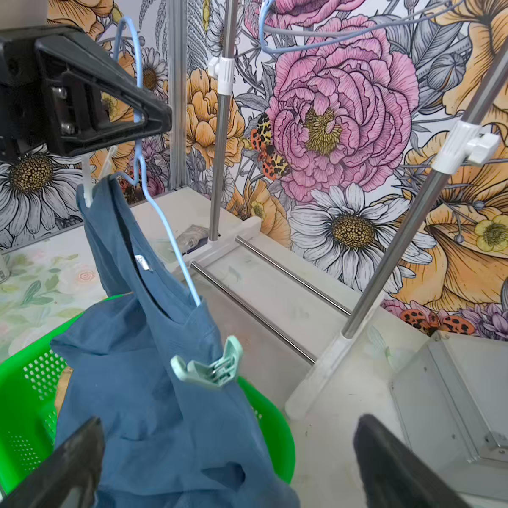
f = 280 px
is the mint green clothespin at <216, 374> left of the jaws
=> yes
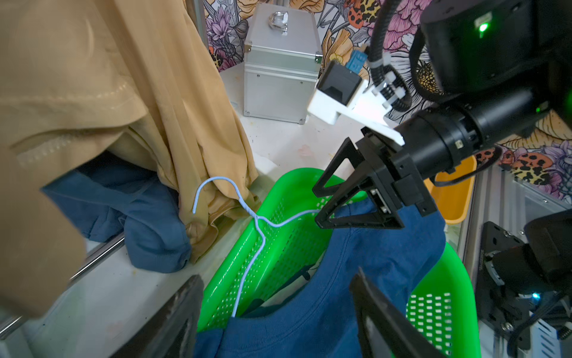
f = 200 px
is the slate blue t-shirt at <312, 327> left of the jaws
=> no
